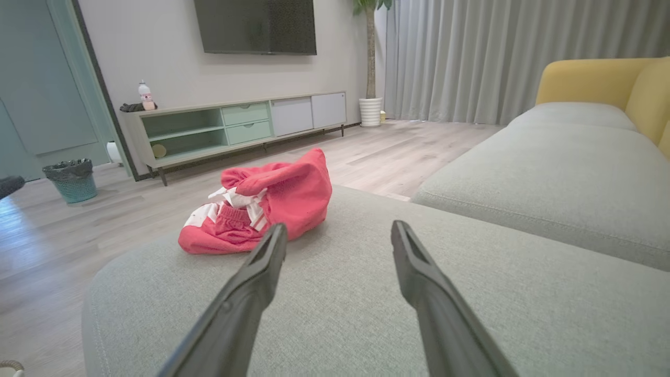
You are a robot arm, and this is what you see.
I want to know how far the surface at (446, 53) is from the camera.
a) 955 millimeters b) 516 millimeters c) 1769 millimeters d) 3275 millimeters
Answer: d) 3275 millimeters
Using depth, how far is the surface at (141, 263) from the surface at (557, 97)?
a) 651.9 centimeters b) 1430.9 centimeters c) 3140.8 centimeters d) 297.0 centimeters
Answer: d) 297.0 centimeters
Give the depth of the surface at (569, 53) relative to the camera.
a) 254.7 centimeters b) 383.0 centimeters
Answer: a) 254.7 centimeters
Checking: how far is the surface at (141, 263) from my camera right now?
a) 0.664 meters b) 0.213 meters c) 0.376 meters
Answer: c) 0.376 meters
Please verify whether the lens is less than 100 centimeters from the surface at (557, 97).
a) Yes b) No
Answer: b) No
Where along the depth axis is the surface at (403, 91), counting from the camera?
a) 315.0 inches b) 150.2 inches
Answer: b) 150.2 inches
